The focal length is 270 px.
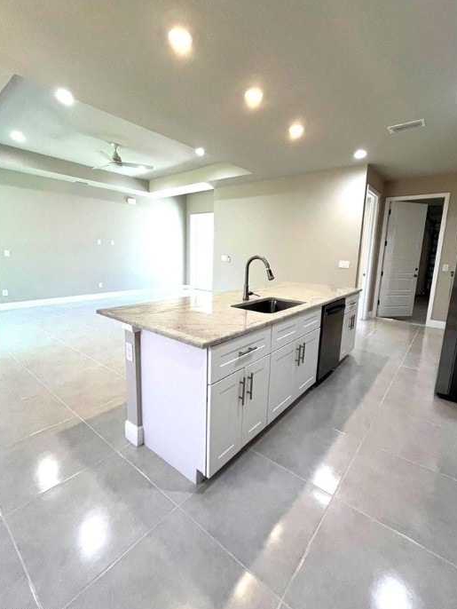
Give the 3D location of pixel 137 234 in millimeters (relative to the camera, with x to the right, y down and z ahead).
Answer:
(-2519, -1946, 7326)

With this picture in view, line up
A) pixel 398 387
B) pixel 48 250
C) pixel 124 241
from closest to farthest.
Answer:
1. pixel 398 387
2. pixel 48 250
3. pixel 124 241

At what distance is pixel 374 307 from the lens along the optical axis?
219 inches

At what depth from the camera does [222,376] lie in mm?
1466

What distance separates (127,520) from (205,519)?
390mm

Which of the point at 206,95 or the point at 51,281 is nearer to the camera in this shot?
the point at 206,95

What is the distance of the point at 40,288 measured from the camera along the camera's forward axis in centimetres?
575

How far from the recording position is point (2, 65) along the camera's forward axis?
1989 millimetres

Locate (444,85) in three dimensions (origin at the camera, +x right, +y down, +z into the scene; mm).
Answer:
(1722, -1755, 2144)

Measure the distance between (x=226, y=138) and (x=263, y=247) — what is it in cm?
247

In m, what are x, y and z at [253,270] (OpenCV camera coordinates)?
(0.53, -0.75, 5.82)

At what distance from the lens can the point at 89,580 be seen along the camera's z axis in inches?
44.1

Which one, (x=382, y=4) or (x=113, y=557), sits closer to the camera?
(x=113, y=557)

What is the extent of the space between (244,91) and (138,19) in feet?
3.28

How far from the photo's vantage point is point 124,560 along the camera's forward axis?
1193 millimetres

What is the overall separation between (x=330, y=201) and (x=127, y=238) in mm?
5141

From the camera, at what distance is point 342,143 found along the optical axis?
334 cm

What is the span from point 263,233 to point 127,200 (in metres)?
3.94

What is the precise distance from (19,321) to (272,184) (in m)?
5.25

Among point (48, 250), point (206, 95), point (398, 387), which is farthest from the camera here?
point (48, 250)

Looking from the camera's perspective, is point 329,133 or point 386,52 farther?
point 329,133

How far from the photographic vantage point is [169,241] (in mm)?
8135

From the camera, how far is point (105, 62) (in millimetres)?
1921
